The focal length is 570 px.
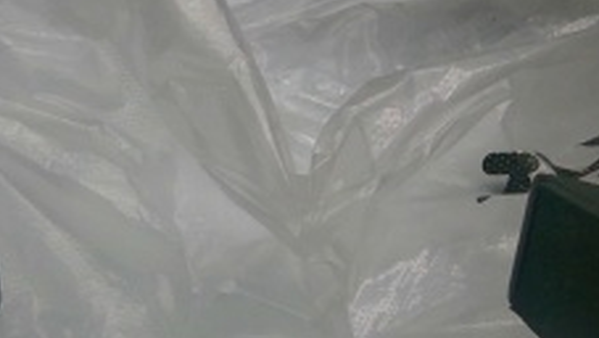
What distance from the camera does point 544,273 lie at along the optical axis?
0.289ft

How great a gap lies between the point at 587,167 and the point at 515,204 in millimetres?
37

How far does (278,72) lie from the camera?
26.9 centimetres

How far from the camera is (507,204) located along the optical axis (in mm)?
203

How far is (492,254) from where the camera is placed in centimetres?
18.5

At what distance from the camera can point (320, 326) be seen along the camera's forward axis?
16.0 cm

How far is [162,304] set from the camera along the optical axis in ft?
0.508

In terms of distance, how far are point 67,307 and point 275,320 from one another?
5.8 centimetres

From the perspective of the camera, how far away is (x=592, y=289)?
8.0 cm

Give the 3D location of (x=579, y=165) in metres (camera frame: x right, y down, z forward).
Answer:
(0.099, -0.001, 0.222)

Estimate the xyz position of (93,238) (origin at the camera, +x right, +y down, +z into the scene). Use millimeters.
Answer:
(-58, 20, 156)

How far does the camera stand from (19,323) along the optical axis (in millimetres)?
145

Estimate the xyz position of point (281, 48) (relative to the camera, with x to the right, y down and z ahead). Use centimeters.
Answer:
(-1.0, -5.7, 28.1)

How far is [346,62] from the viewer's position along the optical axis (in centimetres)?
28.1
